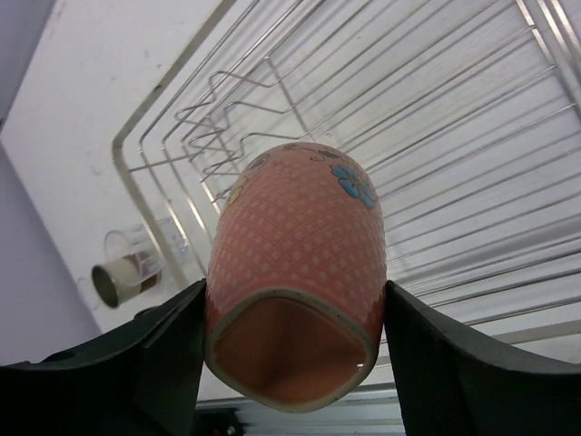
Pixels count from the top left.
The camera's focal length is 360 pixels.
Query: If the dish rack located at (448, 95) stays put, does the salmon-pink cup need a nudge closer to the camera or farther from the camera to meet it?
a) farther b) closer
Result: a
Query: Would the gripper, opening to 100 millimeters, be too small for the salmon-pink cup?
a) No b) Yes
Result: a
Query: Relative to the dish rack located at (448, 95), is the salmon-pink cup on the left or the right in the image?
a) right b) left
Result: b
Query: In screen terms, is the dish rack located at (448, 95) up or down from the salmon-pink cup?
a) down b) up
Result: b
